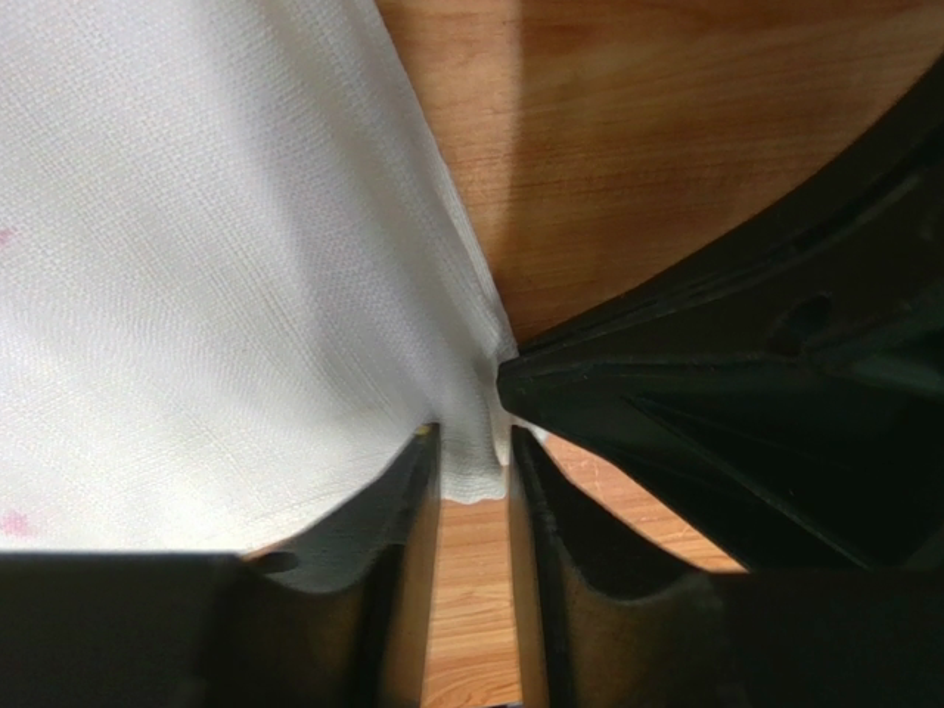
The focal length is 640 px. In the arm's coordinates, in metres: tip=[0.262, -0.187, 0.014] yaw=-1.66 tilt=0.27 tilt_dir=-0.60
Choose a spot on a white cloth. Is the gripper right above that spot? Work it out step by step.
White cloth: pixel (170, 301)
Going straight down, the gripper lands at: (468, 404)
Error right in the image ≈ -0.061 m
Error up in the image ≈ 0.036 m
Image right, in the arm's axes = (cos(yaw), sin(yaw)) = (cos(-1.66), sin(-1.66)) = (-0.089, -0.996)
Image up, in the arm's axes = (-sin(yaw), cos(yaw)) = (0.996, -0.089)
Move = error right * image right + error up * image up = -0.061 * (-0.089, -0.996) + 0.036 * (0.996, -0.089) = (0.041, 0.058) m
Goal = tip + move = (0.262, -0.187) + (0.041, 0.058) = (0.303, -0.129) m
Distance to move = sqrt(0.041^2 + 0.058^2) = 0.071 m
Lined up (within 0.02 m)? 0.071 >= 0.02, so no
